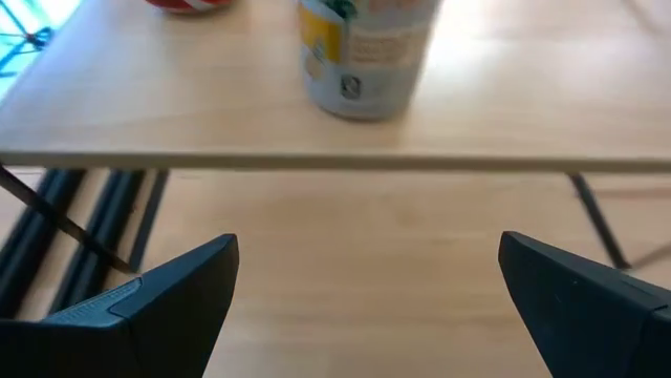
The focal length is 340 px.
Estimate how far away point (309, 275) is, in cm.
26.8
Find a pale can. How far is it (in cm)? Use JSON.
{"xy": [361, 53], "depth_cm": 12.4}
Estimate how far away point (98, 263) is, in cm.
25.4
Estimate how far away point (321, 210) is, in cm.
30.1
